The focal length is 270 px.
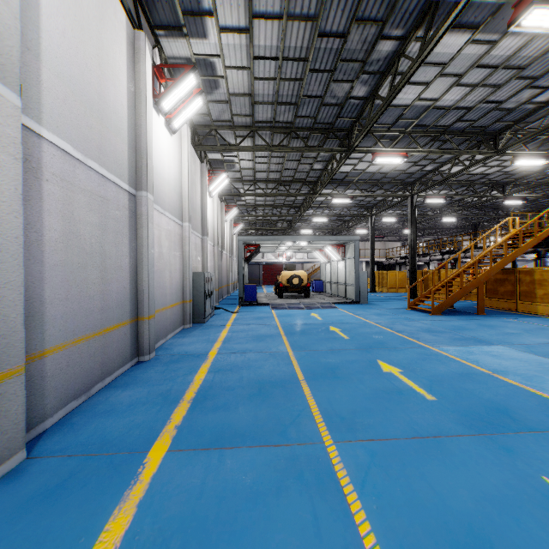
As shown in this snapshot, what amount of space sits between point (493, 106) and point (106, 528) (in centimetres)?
1722

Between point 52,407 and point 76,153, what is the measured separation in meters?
3.87

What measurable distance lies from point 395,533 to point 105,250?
19.0ft

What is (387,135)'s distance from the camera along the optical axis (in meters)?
14.3

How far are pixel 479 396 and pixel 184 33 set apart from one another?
453 inches

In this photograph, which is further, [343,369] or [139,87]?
[139,87]

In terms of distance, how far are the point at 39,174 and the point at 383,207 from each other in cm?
2996

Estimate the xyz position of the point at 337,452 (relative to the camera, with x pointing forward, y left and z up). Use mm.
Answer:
(3197, -734, -2073)

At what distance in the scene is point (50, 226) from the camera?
3863 millimetres

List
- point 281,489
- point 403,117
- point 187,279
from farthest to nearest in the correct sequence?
point 403,117
point 187,279
point 281,489

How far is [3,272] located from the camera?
2895mm

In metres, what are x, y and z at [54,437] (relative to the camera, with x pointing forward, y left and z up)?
(3.55, 2.84, -2.11)

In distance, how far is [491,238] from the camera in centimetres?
4844

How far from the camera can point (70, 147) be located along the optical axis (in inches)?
170

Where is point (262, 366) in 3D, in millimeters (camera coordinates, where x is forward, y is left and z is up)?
(6180, 280, -2076)

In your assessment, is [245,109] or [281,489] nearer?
[281,489]

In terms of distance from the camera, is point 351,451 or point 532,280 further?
point 532,280

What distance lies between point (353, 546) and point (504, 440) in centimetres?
258

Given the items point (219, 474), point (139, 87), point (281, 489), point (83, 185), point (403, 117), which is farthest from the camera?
point (403, 117)

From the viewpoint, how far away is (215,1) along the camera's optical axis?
23.4 ft

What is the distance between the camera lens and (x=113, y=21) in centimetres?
567

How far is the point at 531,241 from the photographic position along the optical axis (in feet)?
44.3

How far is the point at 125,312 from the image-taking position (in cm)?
604
